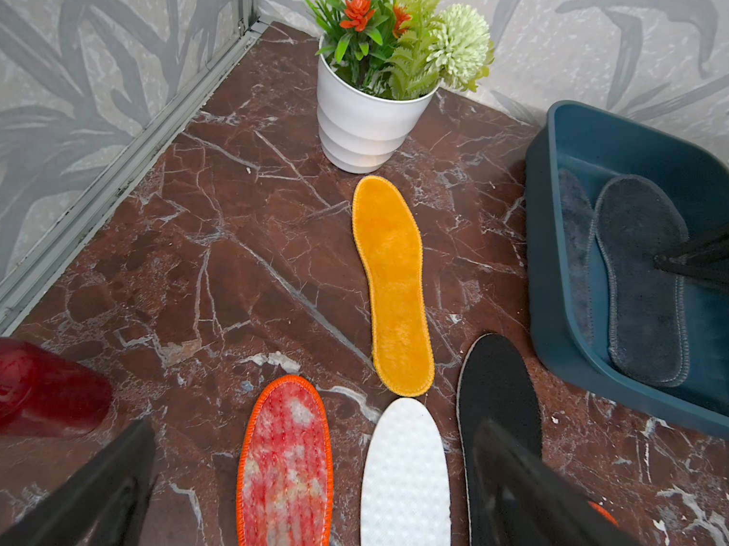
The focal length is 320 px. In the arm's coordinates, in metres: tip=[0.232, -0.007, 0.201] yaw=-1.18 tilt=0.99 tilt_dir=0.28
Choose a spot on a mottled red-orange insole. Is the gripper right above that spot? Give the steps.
Mottled red-orange insole: pixel (286, 461)
Spot straight below the gripper: (276, 446)
Gap right in the picture ≈ 0.009 m
Gap up in the picture ≈ -0.010 m
Picture right, in the arm's axes = (cos(yaw), sin(yaw)) = (cos(-1.18), sin(-1.18)) = (0.381, -0.925)
Picture up, in the arm's axes = (-sin(yaw), cos(yaw)) = (0.925, 0.381)
Move = gap right × picture right + gap up × picture up = 0.009 × (0.381, -0.925) + (-0.010) × (0.925, 0.381) = (-0.006, -0.012) m
New position = tip + move = (0.232, -0.007) + (-0.006, -0.012) = (0.226, -0.019) m
Length of the move = √((-0.006)² + (-0.012)²) = 0.013 m
Lined up (within 0.02 m)? 0.013 < 0.02, so yes
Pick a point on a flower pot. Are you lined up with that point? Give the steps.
Flower pot: pixel (365, 125)
Spot straight below the gripper: (276, 446)
Gap right in the picture ≈ 0.068 m
Gap up in the picture ≈ 0.264 m
Picture right, in the arm's axes = (cos(yaw), sin(yaw)) = (cos(-1.18), sin(-1.18)) = (0.381, -0.925)
Picture up, in the arm's axes = (-sin(yaw), cos(yaw)) = (0.925, 0.381)
Move = gap right × picture right + gap up × picture up = 0.068 × (0.381, -0.925) + 0.264 × (0.925, 0.381) = (0.270, 0.038) m
New position = tip + move = (0.232, -0.007) + (0.270, 0.038) = (0.502, 0.031) m
Length of the move = √(0.270² + 0.038²) = 0.273 m
Lined up (within 0.02 m)? 0.273 ≥ 0.02, so no
